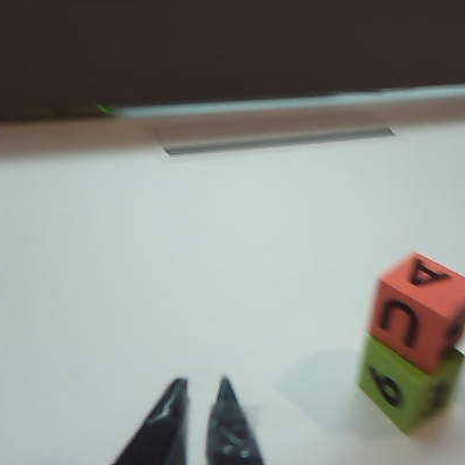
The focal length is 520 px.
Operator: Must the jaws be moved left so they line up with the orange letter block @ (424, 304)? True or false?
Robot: false
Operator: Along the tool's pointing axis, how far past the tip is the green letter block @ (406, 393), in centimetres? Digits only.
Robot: 18
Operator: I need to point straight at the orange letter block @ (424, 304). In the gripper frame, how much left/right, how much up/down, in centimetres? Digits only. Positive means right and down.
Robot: [+12, +15]
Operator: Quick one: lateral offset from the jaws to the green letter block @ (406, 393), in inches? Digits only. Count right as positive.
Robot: +4
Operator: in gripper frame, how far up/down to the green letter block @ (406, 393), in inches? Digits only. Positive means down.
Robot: +8
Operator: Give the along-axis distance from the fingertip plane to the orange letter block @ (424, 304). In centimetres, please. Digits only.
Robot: 20
